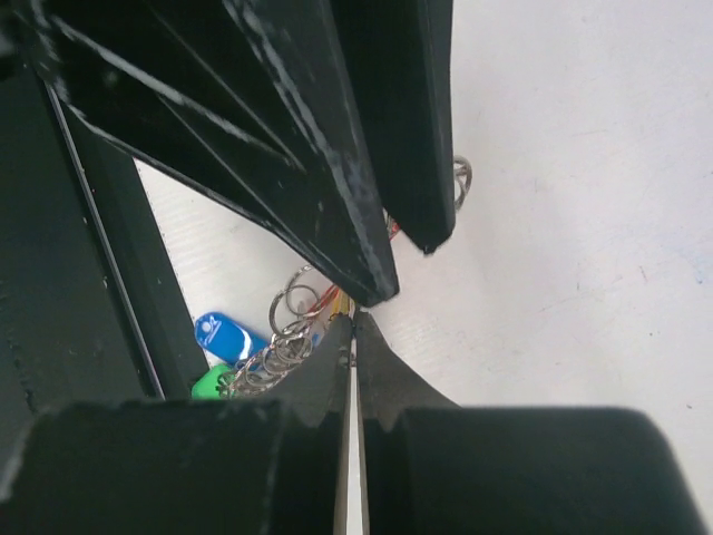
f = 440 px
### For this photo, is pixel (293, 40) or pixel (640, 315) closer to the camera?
Pixel (293, 40)

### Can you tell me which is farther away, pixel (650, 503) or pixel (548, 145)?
Pixel (548, 145)

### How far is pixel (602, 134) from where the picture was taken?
0.276m

